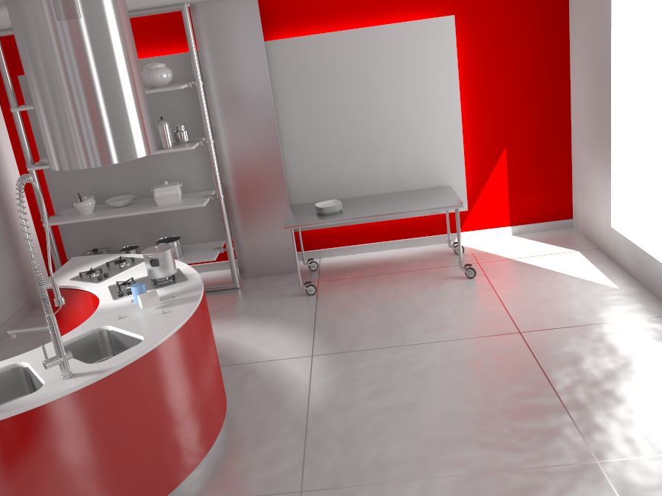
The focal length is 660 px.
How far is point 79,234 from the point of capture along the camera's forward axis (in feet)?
21.5

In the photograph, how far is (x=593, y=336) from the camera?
4.56 m

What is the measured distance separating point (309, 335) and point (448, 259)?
1857mm

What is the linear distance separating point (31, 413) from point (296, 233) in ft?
13.9

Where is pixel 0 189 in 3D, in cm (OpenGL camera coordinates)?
(-313, 56, -629)

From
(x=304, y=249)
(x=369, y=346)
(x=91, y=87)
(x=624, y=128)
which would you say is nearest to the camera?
(x=91, y=87)

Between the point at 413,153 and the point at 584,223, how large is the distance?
1805 mm

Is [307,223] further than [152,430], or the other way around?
[307,223]

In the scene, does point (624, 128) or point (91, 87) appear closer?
point (91, 87)

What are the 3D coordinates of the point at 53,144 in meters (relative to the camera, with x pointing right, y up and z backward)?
(-1.59, 0.59, -3.80)

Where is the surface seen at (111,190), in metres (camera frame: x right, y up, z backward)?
(-2.12, 0.55, -6.42)

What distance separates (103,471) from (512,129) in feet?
16.2

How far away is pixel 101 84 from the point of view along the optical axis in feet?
12.1

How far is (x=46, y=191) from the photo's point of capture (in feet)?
22.1

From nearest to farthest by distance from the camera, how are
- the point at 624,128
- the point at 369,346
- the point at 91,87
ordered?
the point at 91,87 < the point at 369,346 < the point at 624,128

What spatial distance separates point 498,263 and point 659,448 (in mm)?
2880

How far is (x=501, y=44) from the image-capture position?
625 cm

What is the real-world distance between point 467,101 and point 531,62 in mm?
687

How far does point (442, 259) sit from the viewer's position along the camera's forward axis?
252 inches

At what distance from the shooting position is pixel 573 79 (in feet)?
20.6

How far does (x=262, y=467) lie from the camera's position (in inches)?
143

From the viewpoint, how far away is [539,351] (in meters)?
4.47

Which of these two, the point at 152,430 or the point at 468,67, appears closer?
the point at 152,430
